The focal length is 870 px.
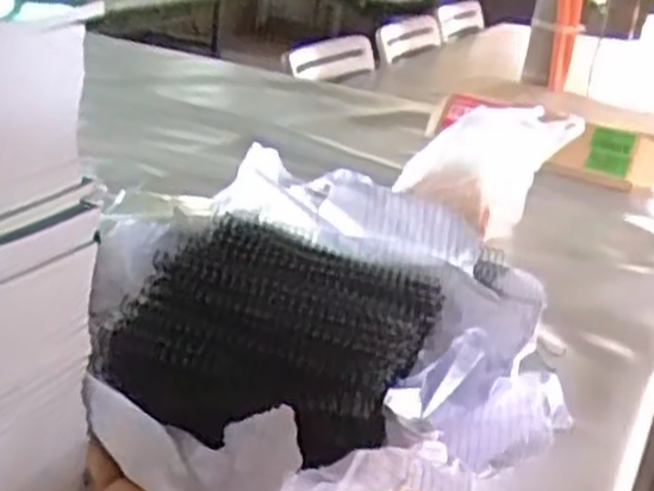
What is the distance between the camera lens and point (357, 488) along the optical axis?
44.9cm

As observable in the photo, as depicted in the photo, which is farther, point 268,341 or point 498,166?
point 498,166

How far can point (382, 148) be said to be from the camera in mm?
1204

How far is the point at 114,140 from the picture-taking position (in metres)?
1.048

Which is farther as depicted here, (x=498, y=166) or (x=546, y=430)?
(x=498, y=166)

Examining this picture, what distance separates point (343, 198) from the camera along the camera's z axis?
0.618 meters

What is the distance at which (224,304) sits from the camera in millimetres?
497

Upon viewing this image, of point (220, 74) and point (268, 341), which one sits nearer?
point (268, 341)

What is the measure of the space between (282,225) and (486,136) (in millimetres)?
310

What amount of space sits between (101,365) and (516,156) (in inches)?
20.01

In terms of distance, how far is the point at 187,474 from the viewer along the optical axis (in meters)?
0.477

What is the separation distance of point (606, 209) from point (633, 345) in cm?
33.9

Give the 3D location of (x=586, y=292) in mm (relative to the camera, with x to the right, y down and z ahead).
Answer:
(233, 42, 795)

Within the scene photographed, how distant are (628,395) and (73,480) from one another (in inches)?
15.71

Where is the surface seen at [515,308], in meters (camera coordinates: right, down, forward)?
(0.117, 0.039, 0.546)

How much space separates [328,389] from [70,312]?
0.140 metres

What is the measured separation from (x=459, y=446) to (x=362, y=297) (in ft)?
0.367

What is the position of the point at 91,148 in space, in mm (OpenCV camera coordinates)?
(-271, -112, 1000)

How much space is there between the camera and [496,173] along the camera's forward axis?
0.878m

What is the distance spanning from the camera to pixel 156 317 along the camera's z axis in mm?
493

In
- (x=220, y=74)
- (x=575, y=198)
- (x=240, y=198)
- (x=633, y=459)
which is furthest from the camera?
(x=220, y=74)

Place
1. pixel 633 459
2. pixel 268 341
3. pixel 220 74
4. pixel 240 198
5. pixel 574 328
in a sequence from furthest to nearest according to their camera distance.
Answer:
pixel 220 74 > pixel 574 328 > pixel 240 198 > pixel 633 459 > pixel 268 341

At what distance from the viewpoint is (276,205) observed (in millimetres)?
637
